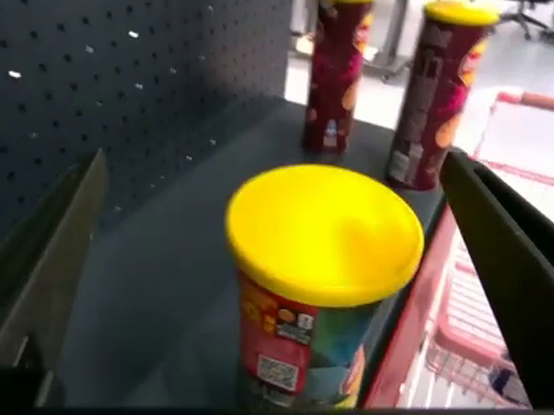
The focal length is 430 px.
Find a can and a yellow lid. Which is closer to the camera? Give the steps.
Can: at (460, 23), depth: about 39.6 cm
Yellow lid: at (325, 234), depth: about 15.3 cm
Depths: 15.3 < 39.6
Answer: yellow lid
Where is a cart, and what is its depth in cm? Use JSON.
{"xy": [470, 344], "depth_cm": 56.4}
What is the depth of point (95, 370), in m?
0.323
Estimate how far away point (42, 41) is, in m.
0.341
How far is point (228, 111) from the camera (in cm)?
59.9
